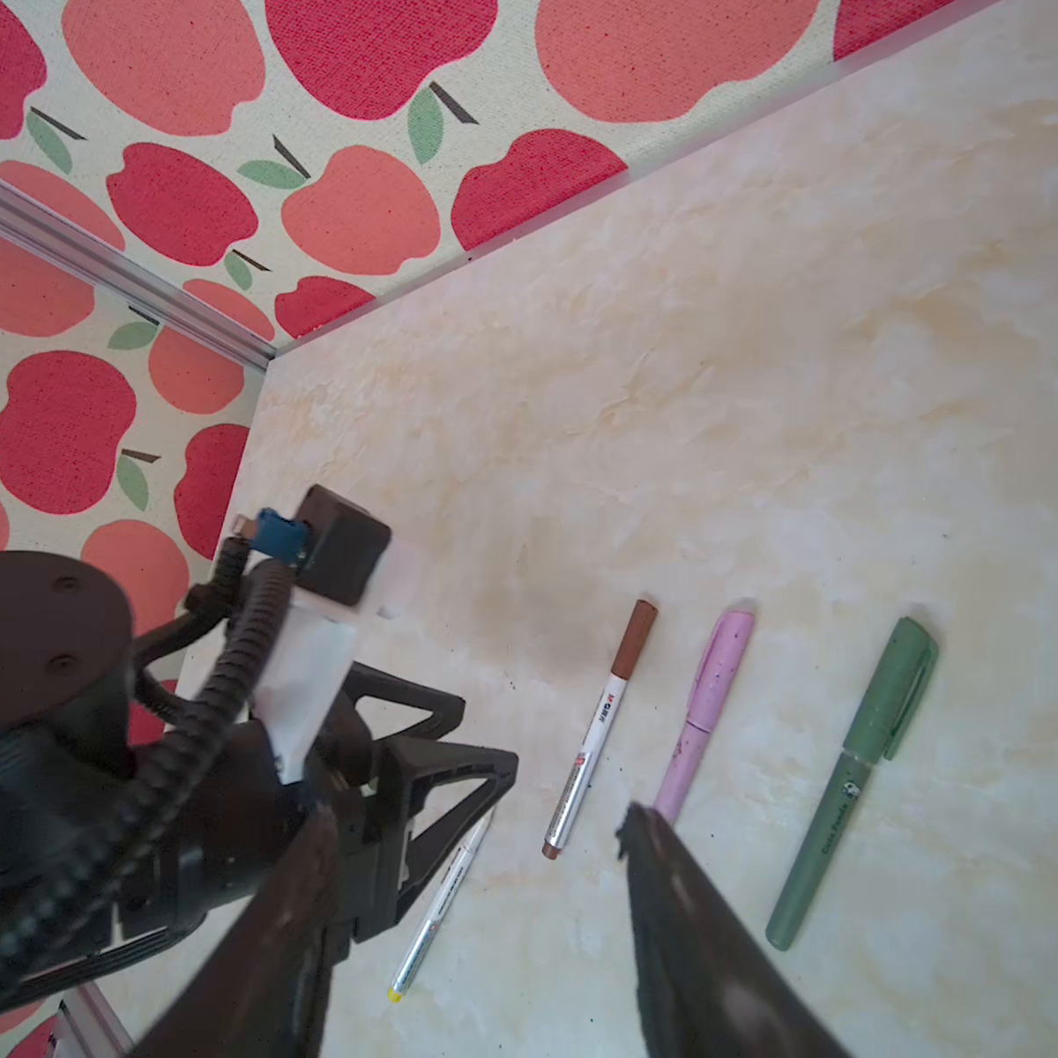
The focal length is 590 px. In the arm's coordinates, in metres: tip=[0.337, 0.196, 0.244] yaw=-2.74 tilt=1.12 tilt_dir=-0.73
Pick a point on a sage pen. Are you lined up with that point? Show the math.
Sage pen: pixel (909, 655)
Spot straight below the gripper: (833, 837)
Gap right in the picture ≈ 0.045 m
Gap up in the picture ≈ 0.061 m
Picture right, in the arm's axes = (cos(yaw), sin(yaw)) = (cos(-2.74), sin(-2.74)) = (-0.920, -0.391)
Picture up, in the arm's axes = (-sin(yaw), cos(yaw)) = (0.391, -0.920)
Move = gap right × picture right + gap up × picture up = 0.045 × (-0.920, -0.391) + 0.061 × (0.391, -0.920) = (-0.018, -0.074) m
Goal = tip + move = (0.337, 0.196) + (-0.018, -0.074) = (0.319, 0.122) m
Length of the move = √((-0.018)² + (-0.074)²) = 0.076 m
Lined up (within 0.02 m)? 0.076 ≥ 0.02, so no
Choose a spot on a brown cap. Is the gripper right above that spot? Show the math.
Brown cap: pixel (644, 611)
Spot straight below the gripper: (833, 837)
Gap right in the picture ≈ -0.067 m
Gap up in the picture ≈ 0.105 m
Picture right, in the arm's axes = (cos(yaw), sin(yaw)) = (cos(-2.74), sin(-2.74)) = (-0.920, -0.391)
Picture up, in the arm's axes = (-sin(yaw), cos(yaw)) = (0.391, -0.920)
Move = gap right × picture right + gap up × picture up = -0.067 × (-0.920, -0.391) + 0.105 × (0.391, -0.920) = (0.103, -0.070) m
Goal = tip + move = (0.337, 0.196) + (0.103, -0.070) = (0.440, 0.126) m
Length of the move = √(0.103² + (-0.070)²) = 0.125 m
Lined up (within 0.02 m)? 0.125 ≥ 0.02, so no
